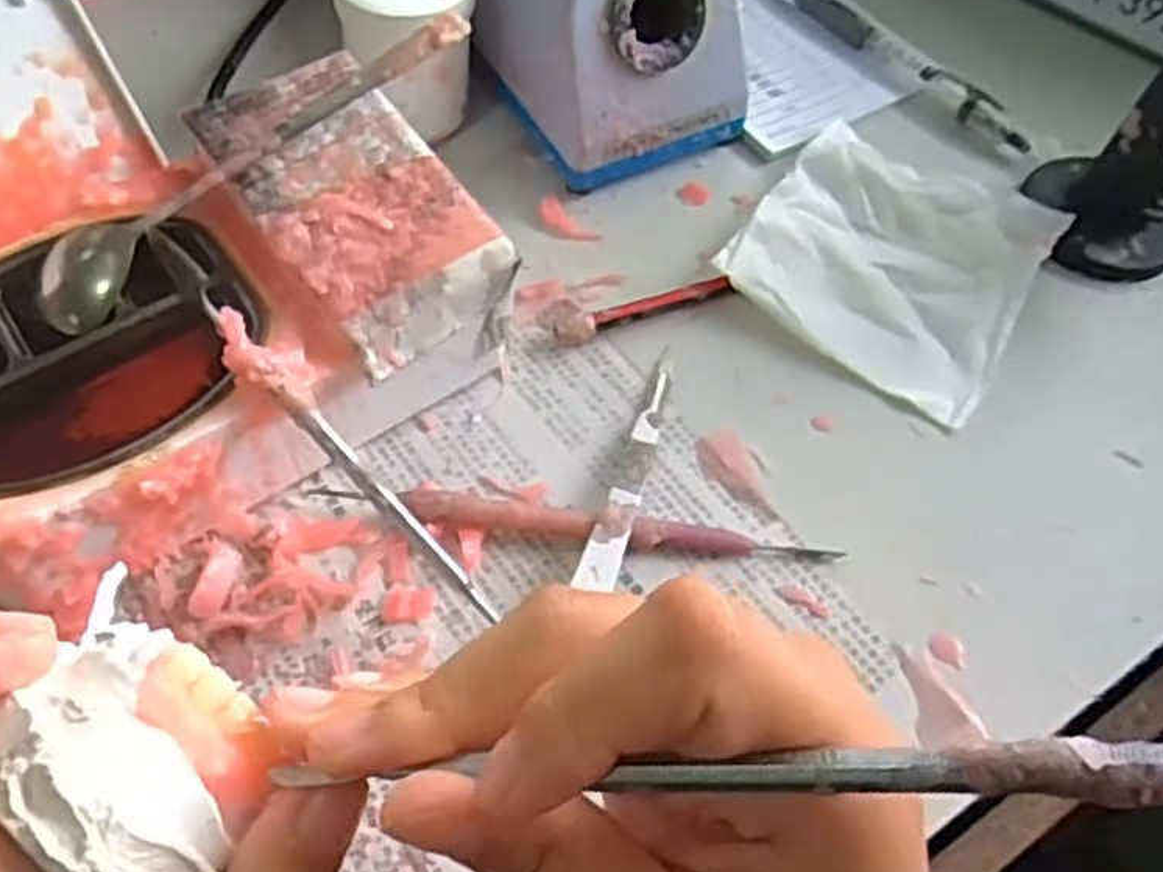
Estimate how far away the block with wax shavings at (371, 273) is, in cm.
36.1
